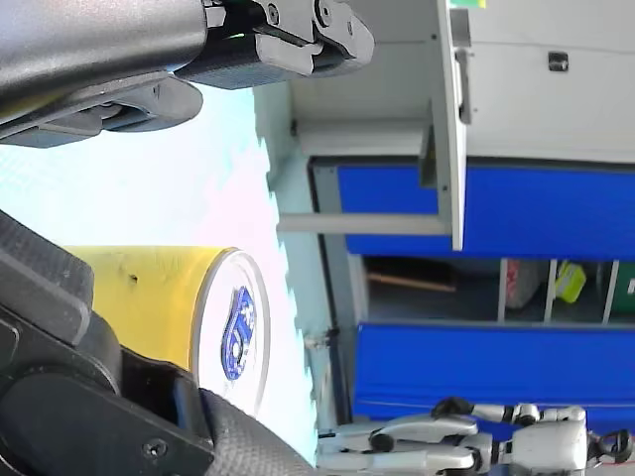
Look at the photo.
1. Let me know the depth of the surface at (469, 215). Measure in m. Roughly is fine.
2.4 metres
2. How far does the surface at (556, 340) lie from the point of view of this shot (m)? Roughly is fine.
2.7 metres
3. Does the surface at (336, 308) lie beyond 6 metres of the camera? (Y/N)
N
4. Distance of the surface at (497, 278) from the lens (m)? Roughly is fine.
2.8 metres
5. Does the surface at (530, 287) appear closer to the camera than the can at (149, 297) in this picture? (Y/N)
N
